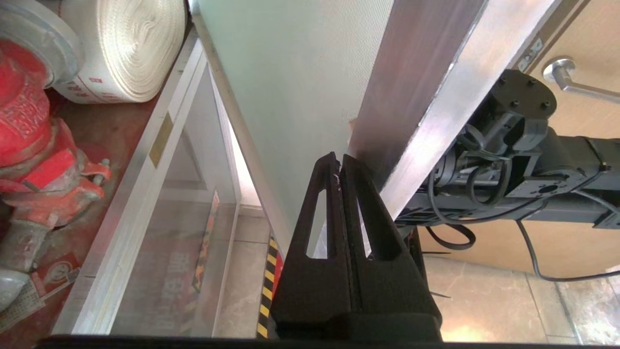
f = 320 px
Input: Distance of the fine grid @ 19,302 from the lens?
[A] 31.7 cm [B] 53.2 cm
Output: [A] 31.7 cm
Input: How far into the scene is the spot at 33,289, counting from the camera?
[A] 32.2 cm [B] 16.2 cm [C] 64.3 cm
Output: [A] 32.2 cm
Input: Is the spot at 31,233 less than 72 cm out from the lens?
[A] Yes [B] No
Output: [A] Yes
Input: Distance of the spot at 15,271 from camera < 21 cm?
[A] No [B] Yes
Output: [A] No
